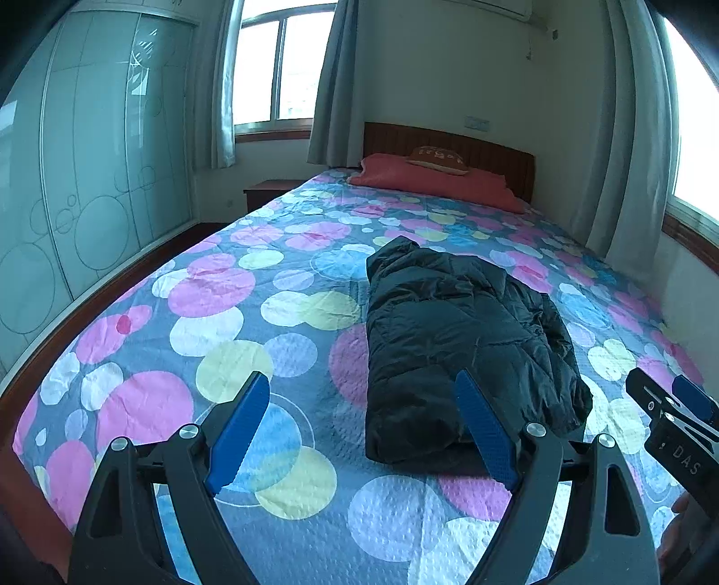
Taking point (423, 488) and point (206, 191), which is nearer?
point (423, 488)

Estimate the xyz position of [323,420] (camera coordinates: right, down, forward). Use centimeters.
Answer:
(-4.2, 12.8, 27.5)

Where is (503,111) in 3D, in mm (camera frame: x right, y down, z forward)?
(940, -1260, 1333)

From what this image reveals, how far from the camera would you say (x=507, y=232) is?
2.922 feet

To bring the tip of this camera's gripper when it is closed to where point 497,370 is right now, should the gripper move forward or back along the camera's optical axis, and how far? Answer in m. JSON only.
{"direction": "forward", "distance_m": 0.090}

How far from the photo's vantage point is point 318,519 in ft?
0.59

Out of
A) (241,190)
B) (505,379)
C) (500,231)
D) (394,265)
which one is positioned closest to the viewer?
(505,379)

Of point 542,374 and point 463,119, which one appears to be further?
point 463,119

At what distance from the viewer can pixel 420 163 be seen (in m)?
1.34

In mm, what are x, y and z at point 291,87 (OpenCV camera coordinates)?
(-552, -1649, 1609)

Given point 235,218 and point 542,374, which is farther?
point 235,218

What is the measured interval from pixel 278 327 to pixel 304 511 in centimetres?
26.2

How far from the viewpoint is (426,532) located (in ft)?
0.56

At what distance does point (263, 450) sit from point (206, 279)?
38.6cm

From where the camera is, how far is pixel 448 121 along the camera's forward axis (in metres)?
1.47

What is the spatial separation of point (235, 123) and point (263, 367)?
2359mm

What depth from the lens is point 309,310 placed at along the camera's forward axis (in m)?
0.43

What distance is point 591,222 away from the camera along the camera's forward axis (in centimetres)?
81.2

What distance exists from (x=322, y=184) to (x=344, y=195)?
0.25 meters

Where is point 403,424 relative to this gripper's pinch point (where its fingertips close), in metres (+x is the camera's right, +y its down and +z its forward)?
(0.034, 0.066, 0.078)

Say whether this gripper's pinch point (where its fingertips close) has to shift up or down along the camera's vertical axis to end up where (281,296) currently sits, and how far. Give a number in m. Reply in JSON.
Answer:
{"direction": "up", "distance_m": 0.043}

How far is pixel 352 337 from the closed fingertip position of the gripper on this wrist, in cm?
26.3

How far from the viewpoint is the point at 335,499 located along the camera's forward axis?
0.20 metres

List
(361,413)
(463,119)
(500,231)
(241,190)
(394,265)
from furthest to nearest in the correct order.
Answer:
1. (241,190)
2. (463,119)
3. (500,231)
4. (394,265)
5. (361,413)

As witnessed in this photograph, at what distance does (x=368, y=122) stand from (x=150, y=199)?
1.76 meters

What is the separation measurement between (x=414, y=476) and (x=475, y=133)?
1.92m

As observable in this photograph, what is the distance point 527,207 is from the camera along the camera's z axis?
1358 mm
